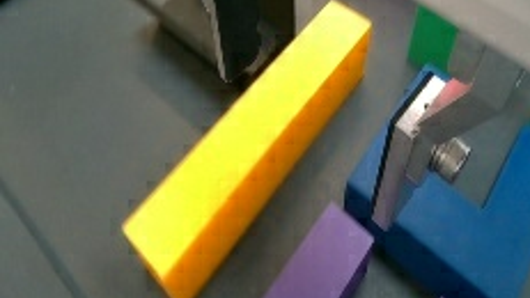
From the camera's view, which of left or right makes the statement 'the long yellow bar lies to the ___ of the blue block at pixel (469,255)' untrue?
right
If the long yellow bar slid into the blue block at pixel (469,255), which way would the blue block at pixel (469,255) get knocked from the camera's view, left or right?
right
